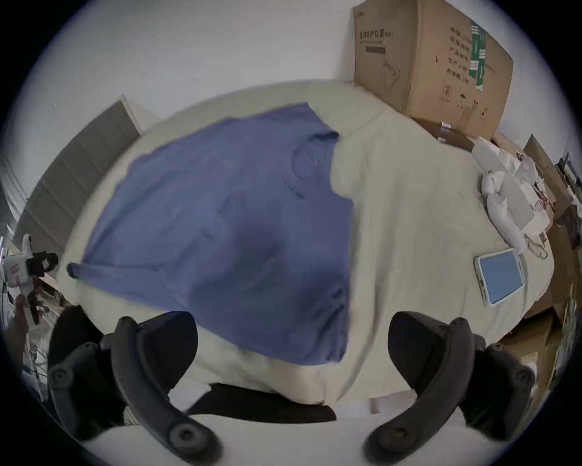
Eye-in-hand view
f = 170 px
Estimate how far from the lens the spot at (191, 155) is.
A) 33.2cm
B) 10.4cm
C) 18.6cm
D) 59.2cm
A
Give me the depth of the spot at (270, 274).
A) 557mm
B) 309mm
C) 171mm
C
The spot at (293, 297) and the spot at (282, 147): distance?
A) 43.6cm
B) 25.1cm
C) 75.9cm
B
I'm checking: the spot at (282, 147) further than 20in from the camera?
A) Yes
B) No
B
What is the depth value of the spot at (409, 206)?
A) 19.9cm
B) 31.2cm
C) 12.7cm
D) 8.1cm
A
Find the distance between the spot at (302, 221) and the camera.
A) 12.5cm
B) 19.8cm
B
